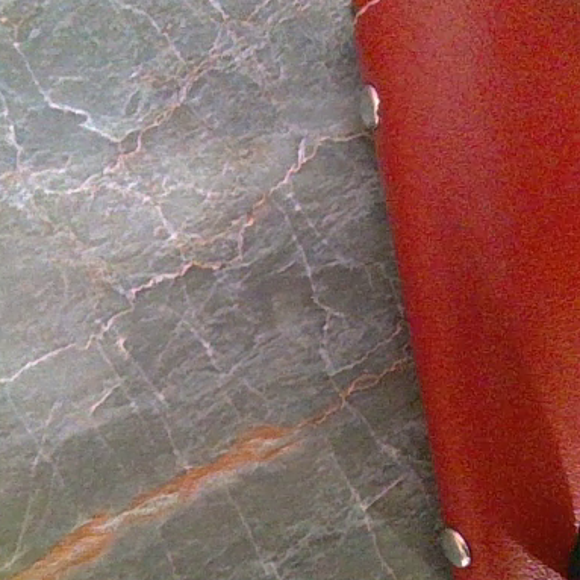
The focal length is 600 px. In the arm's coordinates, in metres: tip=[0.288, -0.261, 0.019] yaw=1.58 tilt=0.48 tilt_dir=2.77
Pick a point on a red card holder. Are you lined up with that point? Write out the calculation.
Red card holder: pixel (568, 114)
Going straight down, the gripper lands at: (268, 531)
Gap right in the image ≈ 0.043 m
Gap up in the image ≈ 0.066 m
Image right, in the arm's axes = (cos(yaw), sin(yaw)) = (cos(1.58), sin(1.58)) = (-0.009, 1.000)
Image up, in the arm's axes = (-sin(yaw), cos(yaw)) = (-1.000, -0.009)
Move = gap right × image right + gap up × image up = 0.043 × (-0.009, 1.000) + 0.066 × (-1.000, -0.009) = (-0.066, 0.042) m
Goal = tip + move = (0.288, -0.261) + (-0.066, 0.042) = (0.222, -0.219) m
Distance to move = √((-0.066)² + 0.042²) = 0.078 m
Lined up (within 0.02 m)? 0.078 ≥ 0.02, so no
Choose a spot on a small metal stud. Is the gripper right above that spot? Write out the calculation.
Small metal stud: pixel (453, 545)
Going straight down, the gripper lands at: (268, 531)
Gap right in the image ≈ 0.029 m
Gap up in the image ≈ -0.001 m
Image right, in the arm's axes = (cos(yaw), sin(yaw)) = (cos(1.58), sin(1.58)) = (-0.009, 1.000)
Image up, in the arm's axes = (-sin(yaw), cos(yaw)) = (-1.000, -0.009)
Move = gap right × image right + gap up × image up = 0.029 × (-0.009, 1.000) + (-0.001) × (-1.000, -0.009) = (0.001, 0.029) m
Goal = tip + move = (0.288, -0.261) + (0.001, 0.029) = (0.289, -0.232) m
Distance to move = √(0.001² + 0.029²) = 0.029 m
Lined up (within 0.02 m)? 0.029 ≥ 0.02, so no
